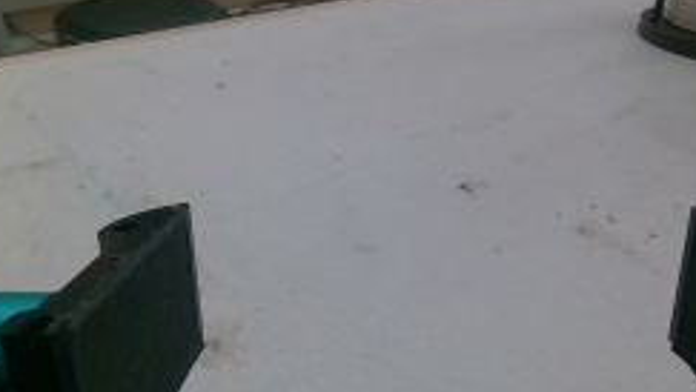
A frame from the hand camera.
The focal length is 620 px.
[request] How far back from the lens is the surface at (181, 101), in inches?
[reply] Depth: 12.7 in.
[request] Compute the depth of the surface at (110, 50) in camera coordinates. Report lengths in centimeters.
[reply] 38.4 cm from the camera.
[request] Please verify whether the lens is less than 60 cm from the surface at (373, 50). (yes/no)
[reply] yes
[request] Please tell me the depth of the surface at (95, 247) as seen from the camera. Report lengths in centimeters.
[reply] The surface at (95, 247) sits about 21.6 cm away.
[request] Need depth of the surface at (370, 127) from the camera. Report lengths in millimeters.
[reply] It's roughly 303 mm from the lens.
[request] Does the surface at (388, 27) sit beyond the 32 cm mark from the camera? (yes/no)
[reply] yes
